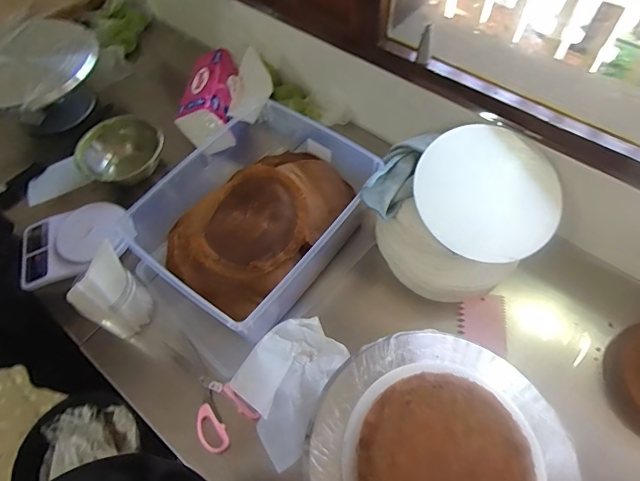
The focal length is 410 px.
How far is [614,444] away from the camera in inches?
23.82

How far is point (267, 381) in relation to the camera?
62.2 cm

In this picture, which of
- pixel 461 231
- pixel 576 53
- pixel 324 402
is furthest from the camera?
pixel 576 53

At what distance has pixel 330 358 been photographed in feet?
2.13

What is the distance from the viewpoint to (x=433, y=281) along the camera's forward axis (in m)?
0.65

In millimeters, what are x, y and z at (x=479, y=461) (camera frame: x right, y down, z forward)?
(166, 230, 430)

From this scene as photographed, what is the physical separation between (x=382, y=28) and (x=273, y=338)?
0.55 meters

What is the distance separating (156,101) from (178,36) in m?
0.18

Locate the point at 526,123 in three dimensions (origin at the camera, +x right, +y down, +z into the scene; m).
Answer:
(0.401, -0.228, 0.803)

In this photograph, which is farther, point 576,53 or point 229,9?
point 576,53

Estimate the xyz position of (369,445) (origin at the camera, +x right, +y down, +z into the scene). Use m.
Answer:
(0.054, 0.221, 0.446)

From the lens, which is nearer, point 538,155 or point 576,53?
point 538,155

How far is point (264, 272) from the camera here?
647 millimetres

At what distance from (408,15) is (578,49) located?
1128mm

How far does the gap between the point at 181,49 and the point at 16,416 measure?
1.28 m

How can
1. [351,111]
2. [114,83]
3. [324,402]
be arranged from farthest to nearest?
[114,83]
[351,111]
[324,402]

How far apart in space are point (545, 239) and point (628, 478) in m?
0.35

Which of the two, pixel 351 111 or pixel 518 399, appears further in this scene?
pixel 351 111

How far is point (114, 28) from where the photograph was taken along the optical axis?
1.10 metres

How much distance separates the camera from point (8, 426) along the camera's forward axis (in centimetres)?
135.7

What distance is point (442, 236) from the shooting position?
1.986ft

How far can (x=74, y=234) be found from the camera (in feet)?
2.47

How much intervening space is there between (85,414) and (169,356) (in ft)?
1.76
